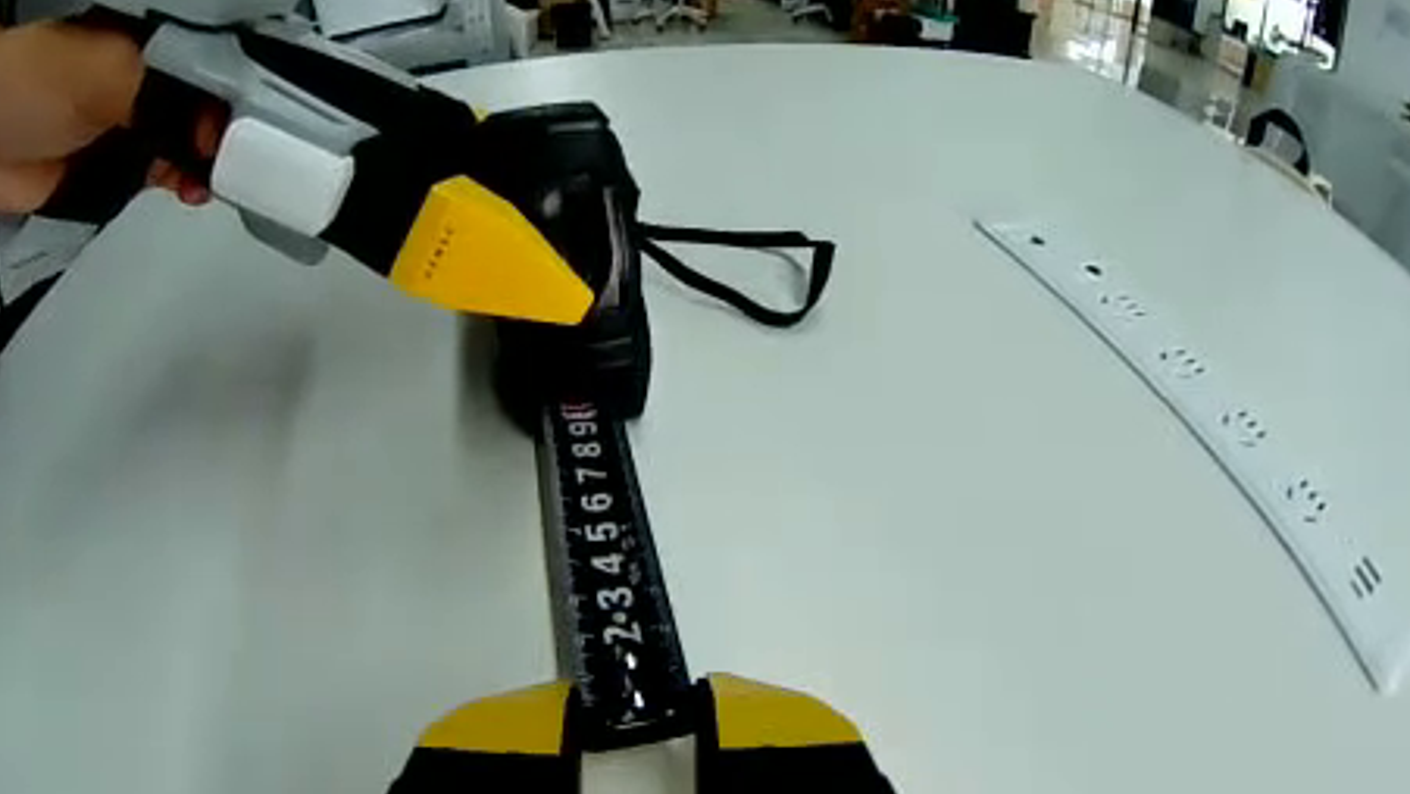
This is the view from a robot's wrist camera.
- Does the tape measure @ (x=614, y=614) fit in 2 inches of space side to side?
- yes
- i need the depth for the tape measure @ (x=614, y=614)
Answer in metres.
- approximately 0.135 metres
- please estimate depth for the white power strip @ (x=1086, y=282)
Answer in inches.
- approximately 10.4 inches
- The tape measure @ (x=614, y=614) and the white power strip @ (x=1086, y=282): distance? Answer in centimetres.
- approximately 27.0 centimetres
